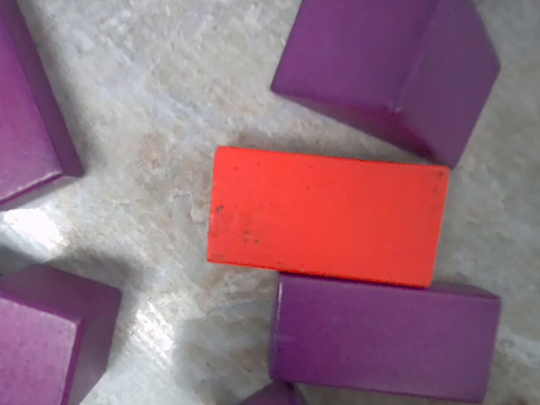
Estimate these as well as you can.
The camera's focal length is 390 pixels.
With y measured downward from the top of the image, whose center has the higher y number, the short bar or the red block seen at [327, 216]?
Options: the red block | the short bar
the short bar

If a marble started at the short bar and rolled straight toward the right edge of the photo, would it cross the photo's centre line?
Options: yes | no
no

